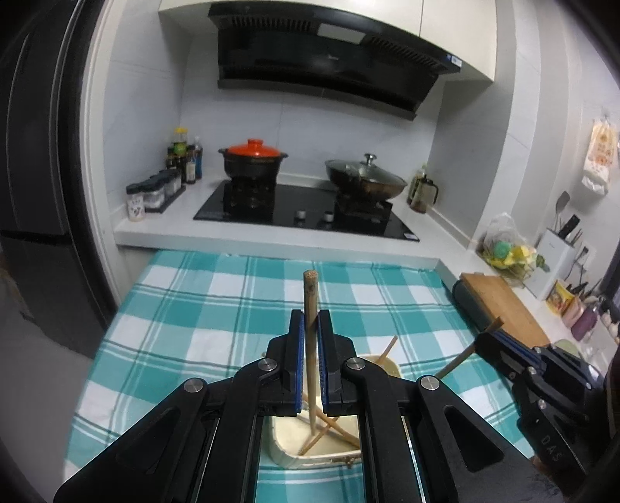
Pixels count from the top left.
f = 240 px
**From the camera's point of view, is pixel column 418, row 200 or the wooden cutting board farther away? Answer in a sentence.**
Pixel column 418, row 200, it's more distant.

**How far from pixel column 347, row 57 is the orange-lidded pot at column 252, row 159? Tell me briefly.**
About 54.1 centimeters, straight-line.

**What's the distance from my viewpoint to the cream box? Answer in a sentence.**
The cream box sits about 25.5 centimeters away.

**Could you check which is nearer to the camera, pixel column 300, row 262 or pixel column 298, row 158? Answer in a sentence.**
Pretty sure it's pixel column 300, row 262.

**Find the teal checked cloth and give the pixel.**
column 217, row 294

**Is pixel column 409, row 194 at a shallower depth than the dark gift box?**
I'd need a view that shows the dark gift box, and this one doesn't.

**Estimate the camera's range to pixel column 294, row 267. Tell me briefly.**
Close to 61.8 centimeters.

